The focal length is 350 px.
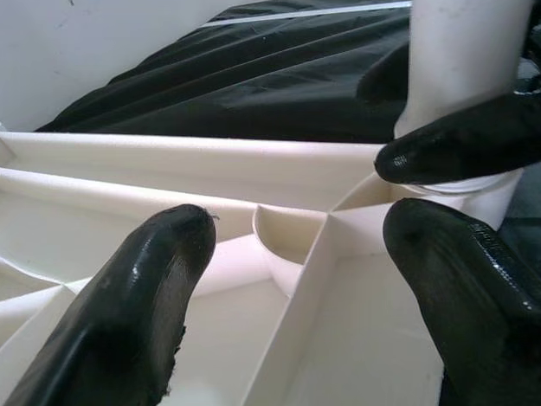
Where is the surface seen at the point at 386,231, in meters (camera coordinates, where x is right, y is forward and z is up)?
(0.033, 0.102, -0.008)

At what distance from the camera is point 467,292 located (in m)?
0.06

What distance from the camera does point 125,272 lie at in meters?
0.06

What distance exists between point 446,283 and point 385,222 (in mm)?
33

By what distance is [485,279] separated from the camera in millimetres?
61

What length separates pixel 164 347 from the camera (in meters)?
0.07

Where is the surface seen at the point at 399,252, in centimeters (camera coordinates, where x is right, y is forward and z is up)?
(3.4, 9.4, -1.3)

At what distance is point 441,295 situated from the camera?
7.2 centimetres

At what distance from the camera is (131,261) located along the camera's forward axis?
0.07 meters

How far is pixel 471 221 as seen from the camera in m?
0.07

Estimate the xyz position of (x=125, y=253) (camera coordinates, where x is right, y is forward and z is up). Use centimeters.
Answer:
(-2.8, 6.8, -1.0)

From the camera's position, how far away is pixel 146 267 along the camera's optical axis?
6.6cm

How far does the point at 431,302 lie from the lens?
77 mm
